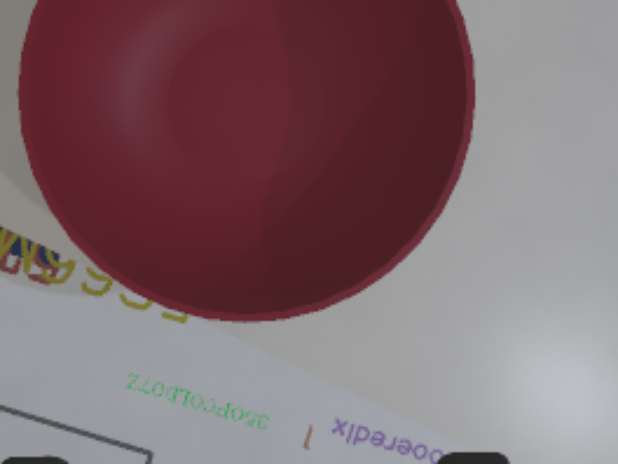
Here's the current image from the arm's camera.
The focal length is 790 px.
**Please compute the straight-line distance between the bowl at column 246, row 92 and point column 364, row 437.
A) 15.0cm B) 43.9cm C) 25.7cm**
A

**is point column 455, row 200 further away than 70cm from cam
A) Yes B) No**
B

**How far away from the viewer does the bowl at column 246, row 92 sit?
A) 64.5cm B) 15.3cm C) 31.5cm**
C

**How far does point column 544, row 387 lie from the point of view of this shot?
A) 18.6cm B) 34.3cm**
B

**Give me the depth of point column 364, row 437.
A) 33.8cm B) 61.4cm**
A

**Which one is less deep in the scene, point column 394, row 406 or point column 441, row 104?
A) point column 394, row 406 B) point column 441, row 104**
B

